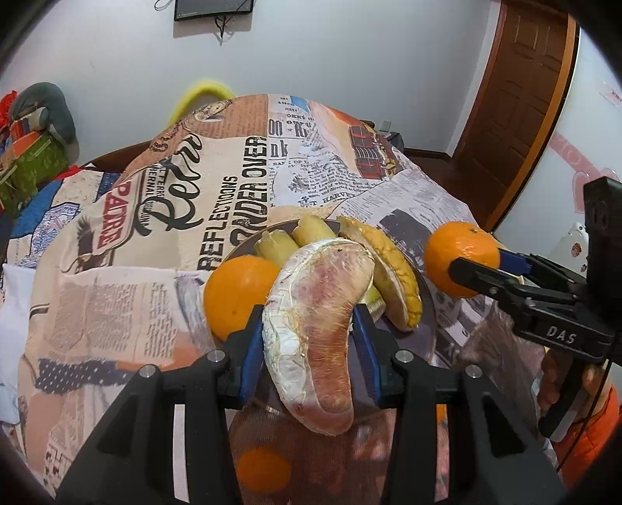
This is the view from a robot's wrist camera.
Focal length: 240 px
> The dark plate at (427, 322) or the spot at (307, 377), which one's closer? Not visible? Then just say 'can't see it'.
the spot at (307, 377)
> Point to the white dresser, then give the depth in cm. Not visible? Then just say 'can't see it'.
can't see it
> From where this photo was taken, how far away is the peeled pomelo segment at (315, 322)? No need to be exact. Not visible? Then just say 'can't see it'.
10 centimetres
